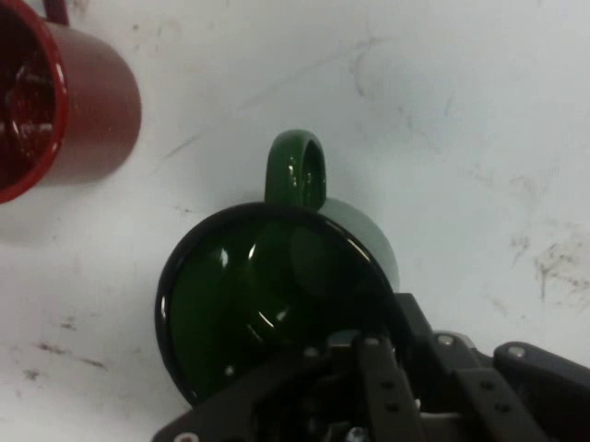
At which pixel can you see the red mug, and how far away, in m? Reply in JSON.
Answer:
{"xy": [77, 101], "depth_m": 0.256}

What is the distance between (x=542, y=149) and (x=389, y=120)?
8.0 cm

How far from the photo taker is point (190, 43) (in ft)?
1.04

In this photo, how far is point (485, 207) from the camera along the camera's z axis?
30.1cm

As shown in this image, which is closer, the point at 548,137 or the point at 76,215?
the point at 548,137

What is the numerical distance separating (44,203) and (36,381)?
11.5 centimetres

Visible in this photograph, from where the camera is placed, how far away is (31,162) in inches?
13.49

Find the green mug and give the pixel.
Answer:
(267,305)

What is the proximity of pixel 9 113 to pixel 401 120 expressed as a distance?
234 millimetres

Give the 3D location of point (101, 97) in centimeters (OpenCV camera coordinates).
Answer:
(-9.7, -6.2, 28.0)

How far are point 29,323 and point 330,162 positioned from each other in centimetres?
21.6

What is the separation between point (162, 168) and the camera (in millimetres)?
330

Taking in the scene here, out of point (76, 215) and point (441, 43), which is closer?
point (441, 43)

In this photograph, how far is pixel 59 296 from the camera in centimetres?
35.0

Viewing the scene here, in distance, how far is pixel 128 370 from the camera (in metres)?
0.35

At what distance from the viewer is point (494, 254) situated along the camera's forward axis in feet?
0.99

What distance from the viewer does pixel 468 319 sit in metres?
0.31

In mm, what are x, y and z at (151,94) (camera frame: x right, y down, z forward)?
(-84, -73, 326)

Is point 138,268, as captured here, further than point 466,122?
Yes
